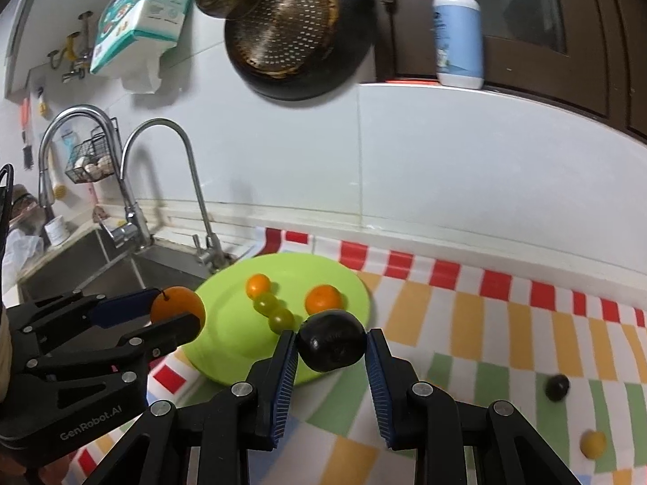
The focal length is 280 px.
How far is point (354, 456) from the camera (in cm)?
17.5
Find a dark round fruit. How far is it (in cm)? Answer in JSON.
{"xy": [330, 339], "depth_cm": 11.0}
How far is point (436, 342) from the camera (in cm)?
26.7
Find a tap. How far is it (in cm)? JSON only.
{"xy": [213, 252], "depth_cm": 41.6}
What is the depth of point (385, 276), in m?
0.367
